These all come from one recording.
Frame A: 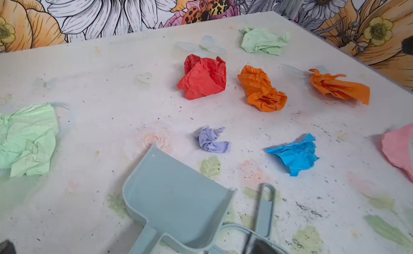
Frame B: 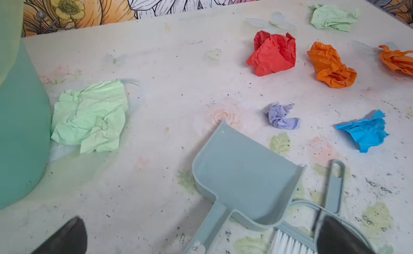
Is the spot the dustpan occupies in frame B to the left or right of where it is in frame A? right
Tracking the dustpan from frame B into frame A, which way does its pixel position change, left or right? left
